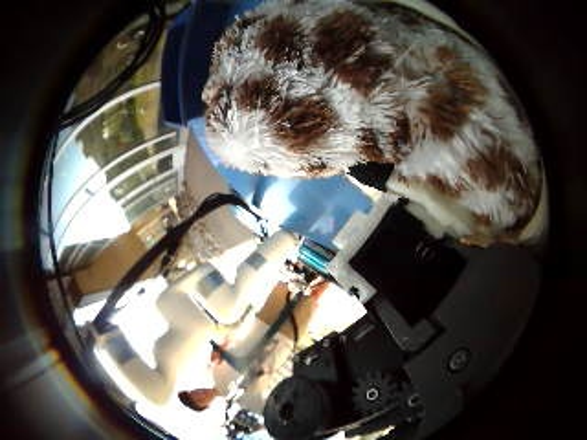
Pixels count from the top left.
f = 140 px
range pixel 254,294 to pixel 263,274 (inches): 2.4
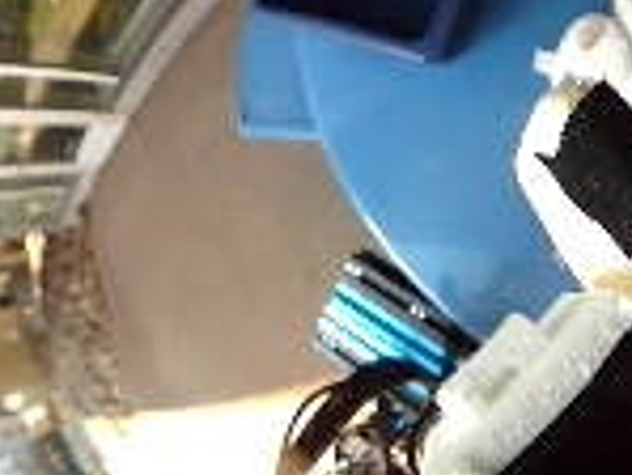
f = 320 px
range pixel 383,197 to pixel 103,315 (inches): 173.4
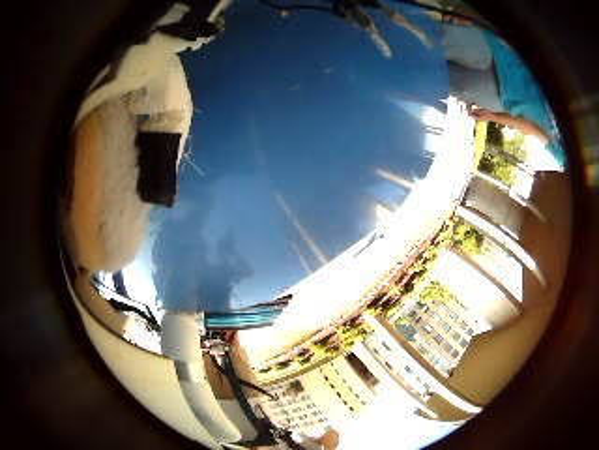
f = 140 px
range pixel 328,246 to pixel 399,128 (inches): 9.3
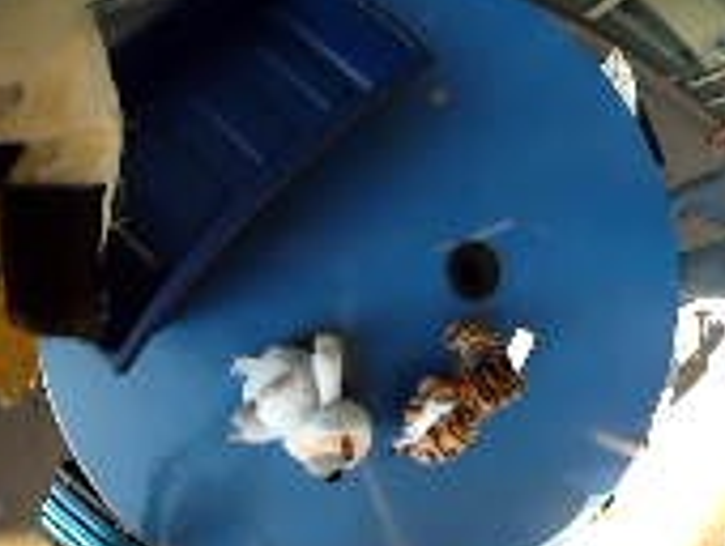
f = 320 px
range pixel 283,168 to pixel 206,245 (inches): 3.2
